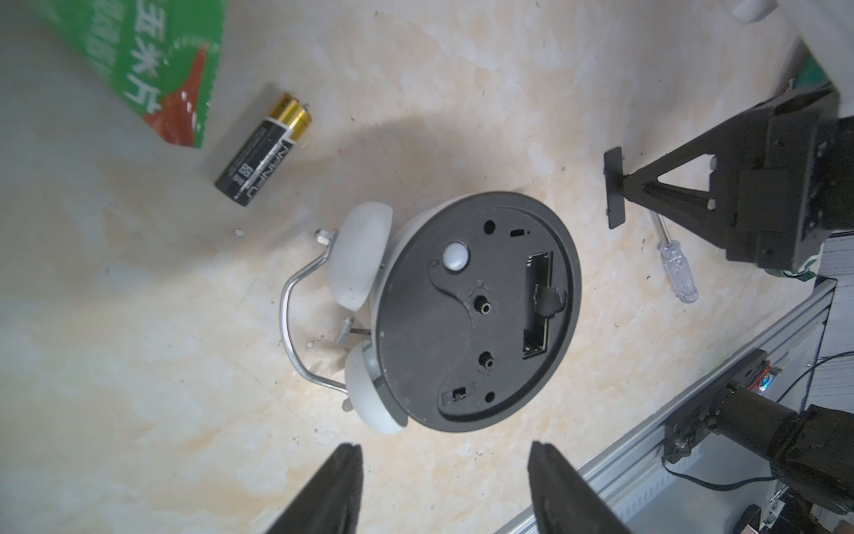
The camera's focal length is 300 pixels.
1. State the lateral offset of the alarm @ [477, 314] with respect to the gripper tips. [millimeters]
20 millimeters right
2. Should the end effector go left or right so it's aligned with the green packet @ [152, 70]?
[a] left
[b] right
a
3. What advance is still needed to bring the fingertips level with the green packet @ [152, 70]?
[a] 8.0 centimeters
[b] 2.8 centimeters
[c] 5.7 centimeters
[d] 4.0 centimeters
d
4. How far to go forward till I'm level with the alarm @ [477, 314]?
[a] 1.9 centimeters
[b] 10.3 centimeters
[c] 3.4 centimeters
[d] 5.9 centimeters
d
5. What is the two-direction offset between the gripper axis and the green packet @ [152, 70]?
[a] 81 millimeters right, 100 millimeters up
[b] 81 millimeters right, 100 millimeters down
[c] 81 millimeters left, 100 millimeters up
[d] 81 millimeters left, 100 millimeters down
c
